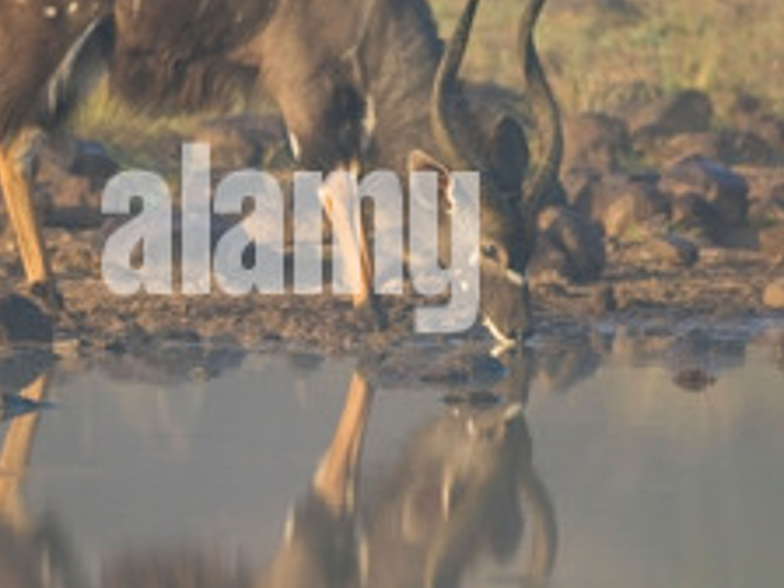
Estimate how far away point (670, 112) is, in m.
11.891
